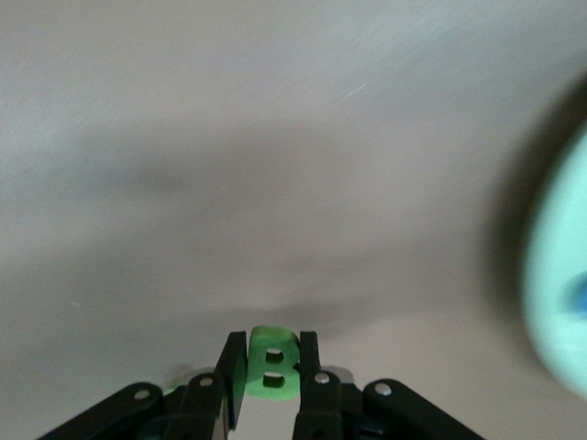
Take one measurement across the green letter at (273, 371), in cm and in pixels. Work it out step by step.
Actual size ≈ 3.0 cm
Edge pixels: (271, 399), (277, 327)
Apparent size = √((277 − 271)² + (399 − 327)²) = 72 px
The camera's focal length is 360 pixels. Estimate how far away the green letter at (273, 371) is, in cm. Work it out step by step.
Depth = focal length × actual size / apparent size = 360 × 3.0 / 72 = 15.0 cm
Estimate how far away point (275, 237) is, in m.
0.179
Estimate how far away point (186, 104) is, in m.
0.158
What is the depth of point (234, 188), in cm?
17.0
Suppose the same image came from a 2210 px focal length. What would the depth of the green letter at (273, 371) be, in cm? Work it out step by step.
Depth = focal length × actual size / apparent size = 2210 × 3.0 / 72 = 92.1 cm
